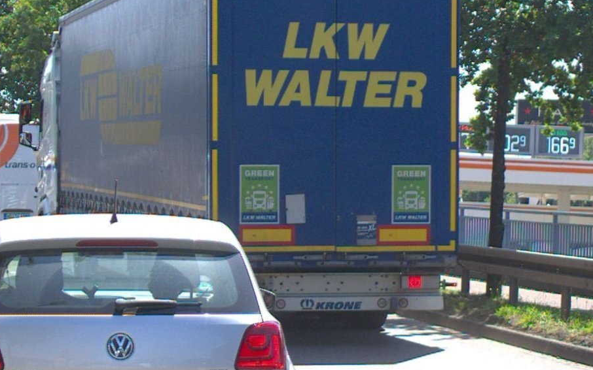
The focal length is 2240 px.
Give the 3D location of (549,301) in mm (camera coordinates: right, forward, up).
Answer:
(3169, 28261, -1456)

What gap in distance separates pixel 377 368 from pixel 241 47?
584 centimetres

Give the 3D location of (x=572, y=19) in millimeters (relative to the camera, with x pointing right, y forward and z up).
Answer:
(3327, 27326, 1987)

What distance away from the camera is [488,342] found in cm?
2304

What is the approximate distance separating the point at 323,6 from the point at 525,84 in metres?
6.69

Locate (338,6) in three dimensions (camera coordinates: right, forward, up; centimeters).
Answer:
(41, 2216, 174)

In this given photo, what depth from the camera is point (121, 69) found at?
3018cm

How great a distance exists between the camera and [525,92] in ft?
92.8

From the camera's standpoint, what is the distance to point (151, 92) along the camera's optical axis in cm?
2728

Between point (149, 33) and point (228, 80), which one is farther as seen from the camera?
point (149, 33)

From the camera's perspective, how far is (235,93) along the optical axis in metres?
22.0

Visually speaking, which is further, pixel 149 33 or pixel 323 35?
pixel 149 33

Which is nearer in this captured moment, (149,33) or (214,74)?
(214,74)

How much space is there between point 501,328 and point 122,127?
7927 mm

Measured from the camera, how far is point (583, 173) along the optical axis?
73.6 m

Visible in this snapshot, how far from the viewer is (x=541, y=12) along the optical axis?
27983 millimetres

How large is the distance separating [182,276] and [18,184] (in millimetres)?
34648

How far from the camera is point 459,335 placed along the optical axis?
2400 cm

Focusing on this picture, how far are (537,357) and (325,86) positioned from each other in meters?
3.37

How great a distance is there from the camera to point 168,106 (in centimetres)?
2569

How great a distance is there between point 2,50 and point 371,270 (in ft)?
134
